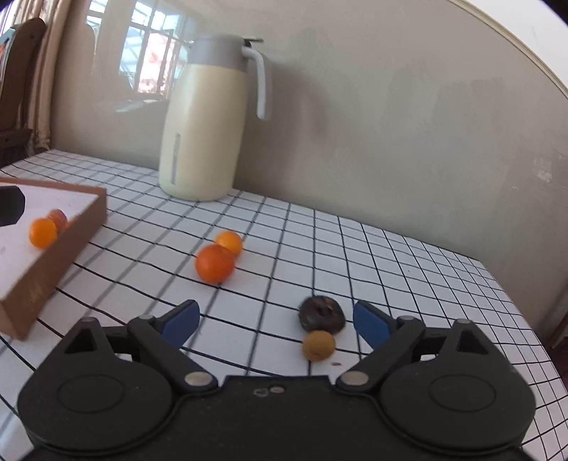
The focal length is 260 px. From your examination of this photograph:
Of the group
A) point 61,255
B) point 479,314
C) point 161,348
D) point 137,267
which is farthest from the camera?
point 479,314

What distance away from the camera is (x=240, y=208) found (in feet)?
1.41

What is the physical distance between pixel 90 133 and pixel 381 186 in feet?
2.33

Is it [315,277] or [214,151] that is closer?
[315,277]

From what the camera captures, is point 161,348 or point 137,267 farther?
point 137,267

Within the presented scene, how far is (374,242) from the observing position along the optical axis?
44.1cm

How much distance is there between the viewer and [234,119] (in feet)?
1.22

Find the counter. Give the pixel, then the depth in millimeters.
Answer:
[391, 270], 368 millimeters

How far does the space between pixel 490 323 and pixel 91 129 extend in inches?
36.36

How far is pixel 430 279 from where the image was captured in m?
0.37

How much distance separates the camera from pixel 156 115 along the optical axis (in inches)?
19.12

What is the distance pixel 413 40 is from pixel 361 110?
197 millimetres

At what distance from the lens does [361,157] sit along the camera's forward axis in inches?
18.79

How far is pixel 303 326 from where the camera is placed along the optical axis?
0.23m

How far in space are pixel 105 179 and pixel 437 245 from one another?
2.318ft

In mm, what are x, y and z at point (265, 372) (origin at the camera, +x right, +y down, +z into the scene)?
(-9, 100, 183)

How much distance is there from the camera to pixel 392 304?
0.965 ft

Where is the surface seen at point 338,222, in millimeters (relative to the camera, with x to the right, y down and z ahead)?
(112, -34, 475)
